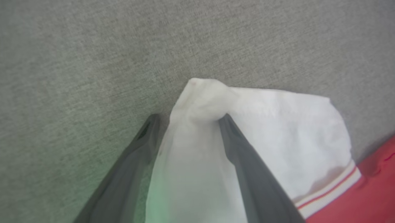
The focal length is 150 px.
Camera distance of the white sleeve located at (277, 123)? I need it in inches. 4.0 inches.
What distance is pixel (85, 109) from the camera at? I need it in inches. 3.2 inches.
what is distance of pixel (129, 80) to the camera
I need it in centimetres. 8.5 centimetres.
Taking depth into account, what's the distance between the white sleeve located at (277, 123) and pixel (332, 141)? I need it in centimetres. 4.5 centimetres.
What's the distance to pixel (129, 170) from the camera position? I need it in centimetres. 6.5 centimetres.
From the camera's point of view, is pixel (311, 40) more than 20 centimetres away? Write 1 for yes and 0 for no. 0
